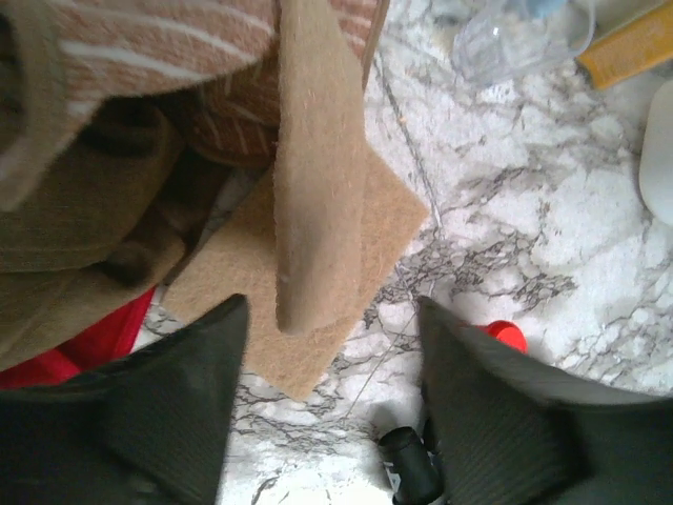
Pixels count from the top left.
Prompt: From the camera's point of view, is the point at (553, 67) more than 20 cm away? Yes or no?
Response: Yes.

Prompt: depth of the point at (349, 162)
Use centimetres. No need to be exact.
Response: 22 cm.

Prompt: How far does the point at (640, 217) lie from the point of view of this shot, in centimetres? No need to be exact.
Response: 37 cm.

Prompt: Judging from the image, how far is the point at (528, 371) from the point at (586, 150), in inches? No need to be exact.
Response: 13 in.

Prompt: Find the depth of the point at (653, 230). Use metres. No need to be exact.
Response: 0.38 m.

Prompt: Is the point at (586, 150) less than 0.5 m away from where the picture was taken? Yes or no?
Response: Yes.

